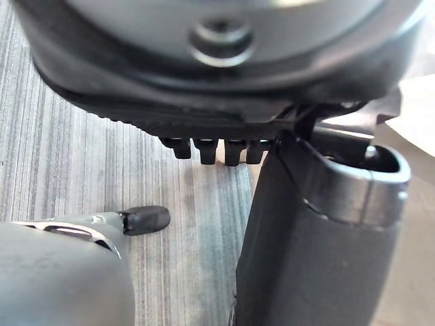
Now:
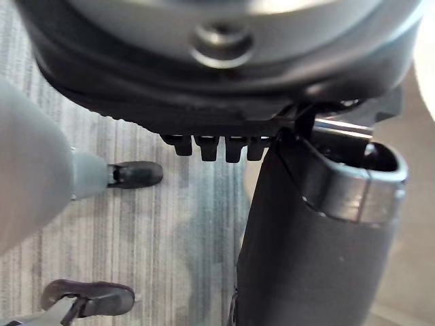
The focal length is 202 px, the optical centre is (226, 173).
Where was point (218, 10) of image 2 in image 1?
moved
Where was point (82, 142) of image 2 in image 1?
[92, 192]
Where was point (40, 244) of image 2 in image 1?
hidden
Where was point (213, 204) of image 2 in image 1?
[223, 241]
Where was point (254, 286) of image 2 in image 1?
on the gripper
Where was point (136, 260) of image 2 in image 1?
[146, 312]
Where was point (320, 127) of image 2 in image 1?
moved
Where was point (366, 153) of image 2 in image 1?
on the gripper
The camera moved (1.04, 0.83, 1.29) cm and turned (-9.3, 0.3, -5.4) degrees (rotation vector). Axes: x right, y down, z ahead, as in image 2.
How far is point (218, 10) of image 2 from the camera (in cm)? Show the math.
Same point in image 1: it moved, so can't triangulate
Estimated depth ≈ 4.3 cm
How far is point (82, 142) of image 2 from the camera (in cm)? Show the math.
Same point in image 1: (92, 192)
Lens distortion: small
Corrected for the turn = (92, 192) rotated by (9.3, -0.3, 5.4) degrees = (90, 146)
Disparity in x = 90 - 82 = 8 px, too small to triangulate
Estimated depth ≈ 49.0 cm
